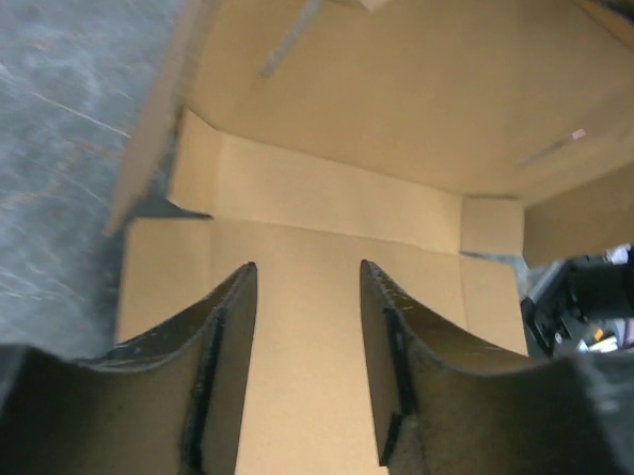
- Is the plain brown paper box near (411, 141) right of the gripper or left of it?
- It's right for the plain brown paper box near (411, 141).
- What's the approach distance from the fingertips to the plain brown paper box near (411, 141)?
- The plain brown paper box near (411, 141): 17.5 cm.
